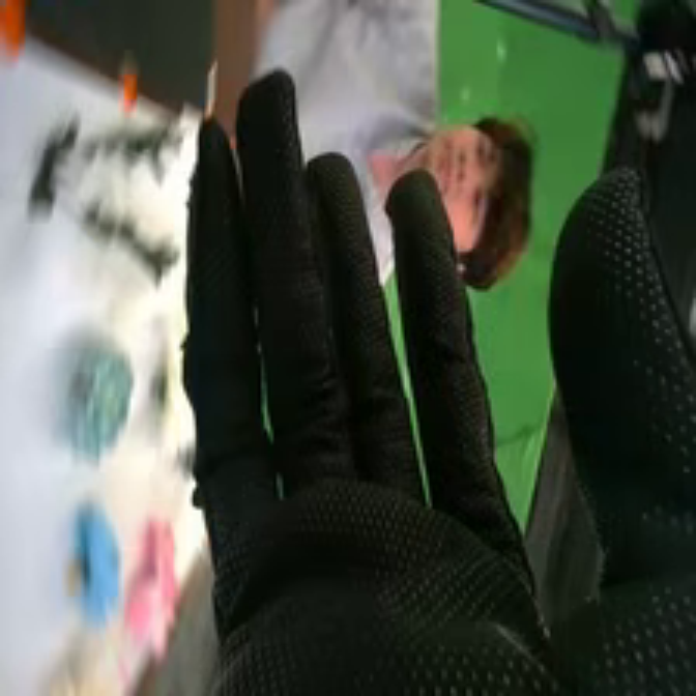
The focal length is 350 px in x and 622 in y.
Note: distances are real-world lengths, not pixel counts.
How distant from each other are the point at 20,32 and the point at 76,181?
51 millimetres

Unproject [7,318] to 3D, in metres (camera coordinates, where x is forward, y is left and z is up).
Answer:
(0.179, 0.177, 0.008)

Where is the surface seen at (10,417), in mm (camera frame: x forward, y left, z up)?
(188, 184, -22)

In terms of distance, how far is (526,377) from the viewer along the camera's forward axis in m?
1.36

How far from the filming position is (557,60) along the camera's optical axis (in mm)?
1172

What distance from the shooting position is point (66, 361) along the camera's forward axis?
0.721 feet

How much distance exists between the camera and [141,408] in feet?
1.00

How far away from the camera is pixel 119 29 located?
0.23m

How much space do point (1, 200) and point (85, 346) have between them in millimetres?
76

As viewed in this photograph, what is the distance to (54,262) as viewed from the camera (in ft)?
0.66

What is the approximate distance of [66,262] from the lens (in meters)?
0.21

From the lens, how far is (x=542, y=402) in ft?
4.43

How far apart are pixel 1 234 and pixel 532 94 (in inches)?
54.05

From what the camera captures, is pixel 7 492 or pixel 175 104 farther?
pixel 175 104

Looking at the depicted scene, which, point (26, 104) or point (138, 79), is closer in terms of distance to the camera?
point (26, 104)

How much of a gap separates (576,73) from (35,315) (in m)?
1.46

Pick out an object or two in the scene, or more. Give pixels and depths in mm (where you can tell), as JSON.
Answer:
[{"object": "teal flower", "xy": [100, 396], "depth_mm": 252}, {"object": "blue flower", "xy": [97, 563], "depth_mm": 258}, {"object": "pink flower", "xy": [153, 582]}]

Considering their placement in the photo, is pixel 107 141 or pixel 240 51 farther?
pixel 240 51
